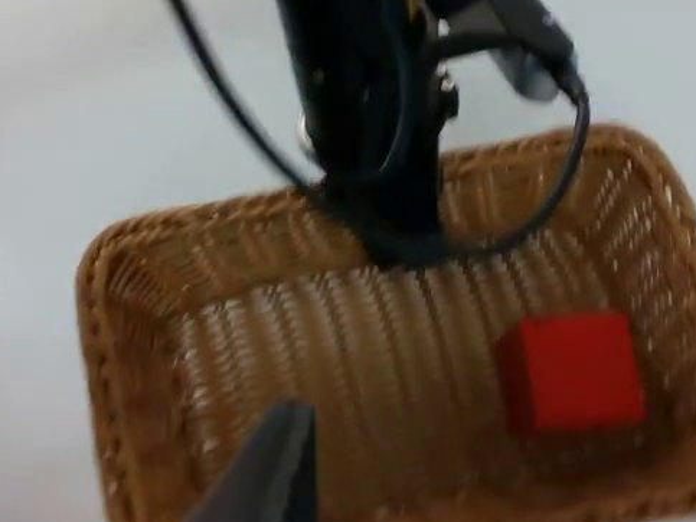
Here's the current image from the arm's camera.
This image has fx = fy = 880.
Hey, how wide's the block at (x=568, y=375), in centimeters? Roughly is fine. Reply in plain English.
The estimated width of the block at (x=568, y=375) is 8 centimeters.

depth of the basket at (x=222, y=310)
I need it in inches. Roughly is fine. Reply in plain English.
Looking through the camera, the basket at (x=222, y=310) is about 20 inches away.

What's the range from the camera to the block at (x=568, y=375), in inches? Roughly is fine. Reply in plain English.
Relative to the camera, the block at (x=568, y=375) sits at a depth of 18 inches.

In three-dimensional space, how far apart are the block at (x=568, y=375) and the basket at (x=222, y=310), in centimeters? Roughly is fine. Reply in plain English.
From the block at (x=568, y=375) to the basket at (x=222, y=310) it is 20 centimeters.

